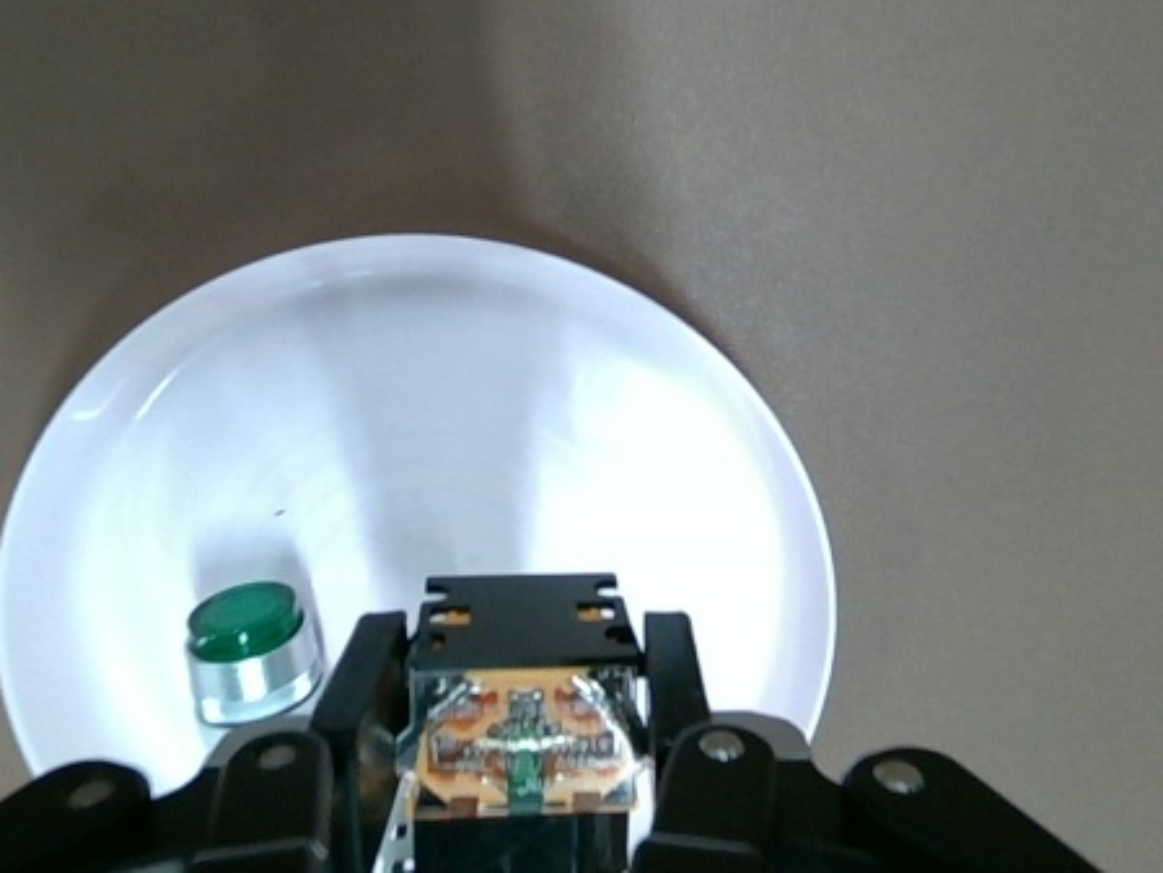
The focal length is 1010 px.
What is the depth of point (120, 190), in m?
0.212
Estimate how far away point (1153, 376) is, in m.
0.237
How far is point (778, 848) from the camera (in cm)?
10.3
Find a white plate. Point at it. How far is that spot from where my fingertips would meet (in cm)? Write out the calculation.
Where the fingertips would meet: at (522, 664), depth ≈ 16.4 cm
White plate: at (384, 413), depth ≈ 22.2 cm
Forward = object depth - fingertip depth = 22.2 - 16.4 = 5.8 cm
Right of the fingertips ≈ -3.4 cm
Down from the fingertips ≈ -3.4 cm
Distance = √(forward² + right² + down²) = √(5.8² + (-3.4)² + (-3.4)²) = 7.5 cm
